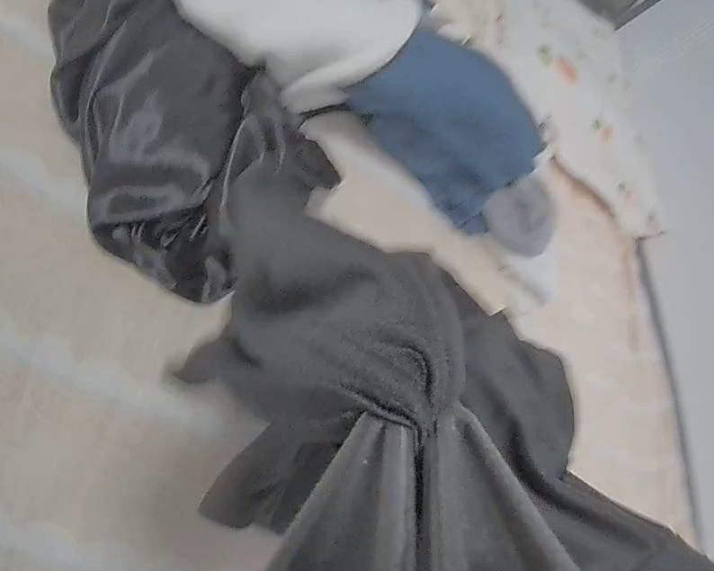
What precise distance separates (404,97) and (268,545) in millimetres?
288

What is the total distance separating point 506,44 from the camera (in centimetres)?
61.3

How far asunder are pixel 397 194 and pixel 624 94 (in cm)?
75.6

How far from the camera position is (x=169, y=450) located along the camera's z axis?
0.221 meters

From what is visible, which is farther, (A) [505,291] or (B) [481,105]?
(A) [505,291]

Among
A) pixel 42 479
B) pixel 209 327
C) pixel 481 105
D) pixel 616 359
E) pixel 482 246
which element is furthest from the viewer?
pixel 616 359

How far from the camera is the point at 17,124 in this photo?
208 mm

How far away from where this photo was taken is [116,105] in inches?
8.52

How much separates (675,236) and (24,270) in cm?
84.3

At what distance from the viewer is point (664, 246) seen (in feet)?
2.269

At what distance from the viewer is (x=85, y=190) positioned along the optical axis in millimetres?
228

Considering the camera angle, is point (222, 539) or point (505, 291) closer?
point (222, 539)

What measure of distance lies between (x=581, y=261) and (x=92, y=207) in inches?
22.76

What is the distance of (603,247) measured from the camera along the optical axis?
66.8cm

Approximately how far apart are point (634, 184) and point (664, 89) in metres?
0.319

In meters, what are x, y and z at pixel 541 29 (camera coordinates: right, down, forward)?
(0.300, -0.410, 0.641)

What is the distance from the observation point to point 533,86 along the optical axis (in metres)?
0.572

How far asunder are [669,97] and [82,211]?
1.022 m

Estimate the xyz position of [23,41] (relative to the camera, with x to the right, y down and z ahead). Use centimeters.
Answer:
(-19.9, -12.8, 21.7)

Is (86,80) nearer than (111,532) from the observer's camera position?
No

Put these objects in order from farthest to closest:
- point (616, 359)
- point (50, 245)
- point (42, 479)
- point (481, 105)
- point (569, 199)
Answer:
point (569, 199), point (616, 359), point (481, 105), point (50, 245), point (42, 479)

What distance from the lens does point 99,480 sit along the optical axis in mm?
196

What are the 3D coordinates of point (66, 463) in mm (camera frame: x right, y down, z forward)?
(-127, 82, 190)
